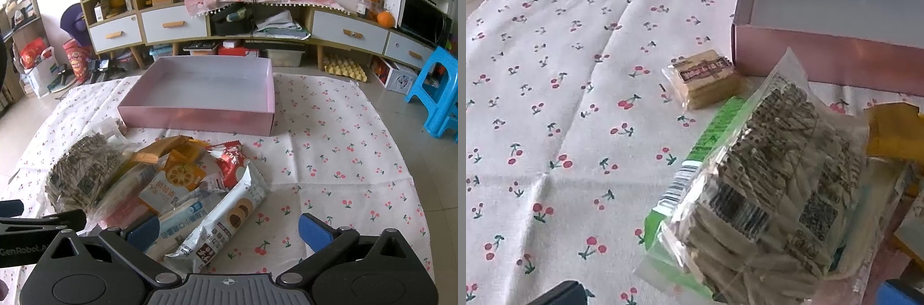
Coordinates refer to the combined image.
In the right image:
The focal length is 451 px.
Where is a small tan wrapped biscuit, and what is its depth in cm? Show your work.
Position in the image: (704, 74)
Endpoints: (674, 93), (732, 64)
Size in the image = √((732 - 674)² + (93 - 64)²) = 65 px
Physical size ≈ 4.5 cm
Depth = focal length · physical size / size in the image = 451 · 4.5 / 65 = 31.2 cm
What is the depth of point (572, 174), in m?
0.28
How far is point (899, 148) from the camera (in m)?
0.22
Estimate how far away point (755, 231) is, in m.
0.16
